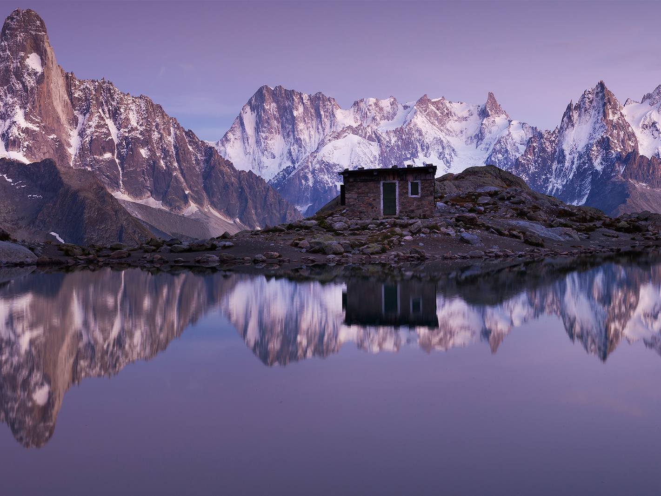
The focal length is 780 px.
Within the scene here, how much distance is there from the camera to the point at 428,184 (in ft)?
185

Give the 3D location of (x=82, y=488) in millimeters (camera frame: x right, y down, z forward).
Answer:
(-2369, 2307, 7689)

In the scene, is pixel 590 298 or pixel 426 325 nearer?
pixel 426 325

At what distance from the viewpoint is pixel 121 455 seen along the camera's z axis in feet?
28.2

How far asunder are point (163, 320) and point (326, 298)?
20.0 ft

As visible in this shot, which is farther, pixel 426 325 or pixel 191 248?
pixel 191 248

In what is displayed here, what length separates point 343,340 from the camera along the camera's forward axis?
15857 mm

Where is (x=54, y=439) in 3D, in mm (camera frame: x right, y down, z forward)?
(-3146, 2189, 9198)

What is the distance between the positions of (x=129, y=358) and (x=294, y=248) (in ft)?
105

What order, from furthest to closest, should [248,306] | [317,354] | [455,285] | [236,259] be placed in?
[236,259], [455,285], [248,306], [317,354]

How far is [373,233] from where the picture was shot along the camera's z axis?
49.2 metres

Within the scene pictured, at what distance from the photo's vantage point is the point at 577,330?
1672cm

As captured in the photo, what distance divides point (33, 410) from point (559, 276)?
2498cm

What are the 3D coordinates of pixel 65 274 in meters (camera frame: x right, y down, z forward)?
(-11.70, 1.19, 35.63)

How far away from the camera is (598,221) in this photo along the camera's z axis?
7760 centimetres

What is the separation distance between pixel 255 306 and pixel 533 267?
1907 centimetres

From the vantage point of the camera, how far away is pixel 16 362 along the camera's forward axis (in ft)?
44.0

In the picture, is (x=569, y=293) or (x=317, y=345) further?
(x=569, y=293)

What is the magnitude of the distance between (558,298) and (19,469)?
1791 centimetres

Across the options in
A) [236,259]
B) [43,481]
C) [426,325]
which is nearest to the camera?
[43,481]

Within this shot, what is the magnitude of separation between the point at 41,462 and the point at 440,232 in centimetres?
4233

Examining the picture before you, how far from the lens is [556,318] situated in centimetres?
1882

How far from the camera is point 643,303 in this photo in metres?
21.8
